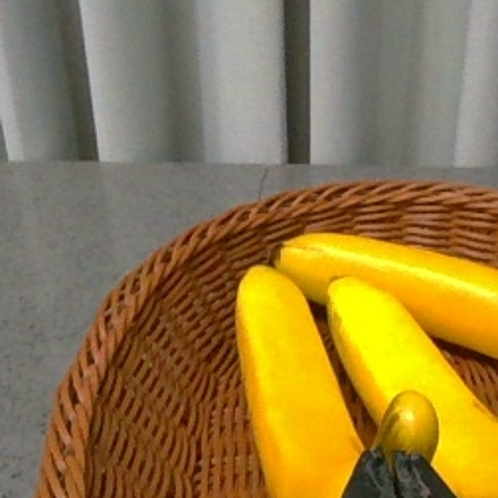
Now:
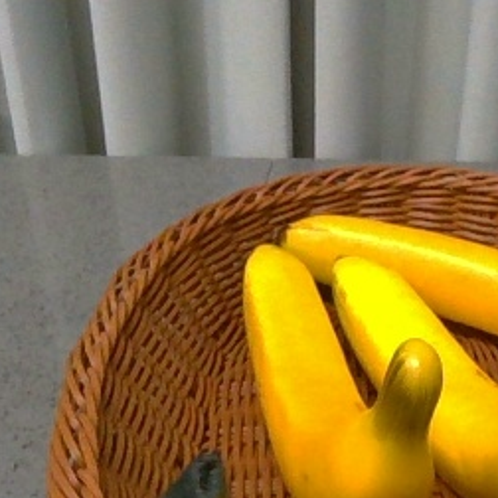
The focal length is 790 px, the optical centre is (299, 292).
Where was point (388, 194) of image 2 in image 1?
[384, 210]
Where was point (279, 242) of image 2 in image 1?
[273, 261]
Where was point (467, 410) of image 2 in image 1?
[465, 445]
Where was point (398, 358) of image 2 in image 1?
[393, 411]
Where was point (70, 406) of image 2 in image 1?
[57, 446]
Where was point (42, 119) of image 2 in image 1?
[33, 124]
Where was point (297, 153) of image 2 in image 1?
[292, 158]
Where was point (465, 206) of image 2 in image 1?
[462, 222]
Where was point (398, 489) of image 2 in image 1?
out of view
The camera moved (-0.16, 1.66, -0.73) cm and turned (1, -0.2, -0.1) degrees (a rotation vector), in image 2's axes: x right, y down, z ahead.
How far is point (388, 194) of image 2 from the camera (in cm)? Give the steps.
Same point in image 1: (384, 210)
Lens distortion: small
With the camera's turn undone = (384, 210) rotated by (-1, 0.2, 0.1) degrees = (387, 224)
Parallax in y = 224 - 194 = 30 px
Pixels from centre = 224 - 292 = -68 px
Depth = (focal length · move down - pixels from centre · move ahead) / parallax = (790 · 1.66 - (-68) · (-0.73)) / 30 = (1311.4 - 49.64) / 30 = 1261.76 / 30 = 42.1 cm
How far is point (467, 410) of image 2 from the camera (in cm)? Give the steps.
Same point in image 1: (465, 445)
Lens distortion: small
With the camera's turn undone = (465, 445) rotated by (-1, 0.2, 0.1) degrees = (468, 460)
Parallax in y = 460 - 410 = 50 px
Pixels from centre = 460 - 292 = 168 px
Depth = (focal length · move down - pixels from centre · move ahead) / parallax = (790 · 1.66 - 168 · (-0.73)) / 50 = (1311.4 - (-122.64)) / 50 = 1434.04 / 50 = 28.7 cm
